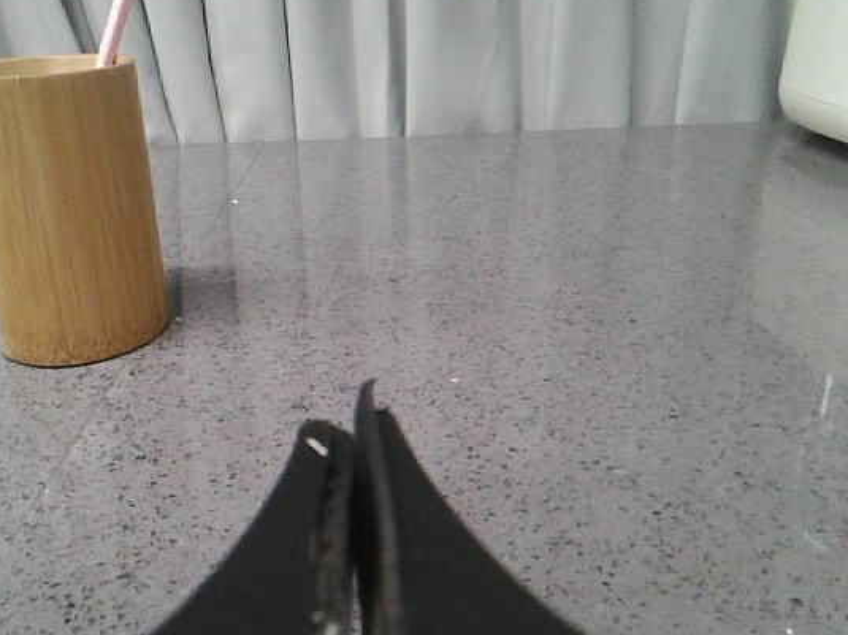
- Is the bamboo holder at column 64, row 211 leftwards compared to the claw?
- Yes
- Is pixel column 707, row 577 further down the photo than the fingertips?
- Yes
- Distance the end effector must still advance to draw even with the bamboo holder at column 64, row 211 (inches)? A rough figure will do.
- 9 inches
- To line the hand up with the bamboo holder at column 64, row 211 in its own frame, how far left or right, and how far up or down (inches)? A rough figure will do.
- Left by 5 inches; down by 1 inch
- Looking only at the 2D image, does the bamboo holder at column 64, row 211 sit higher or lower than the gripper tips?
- Higher
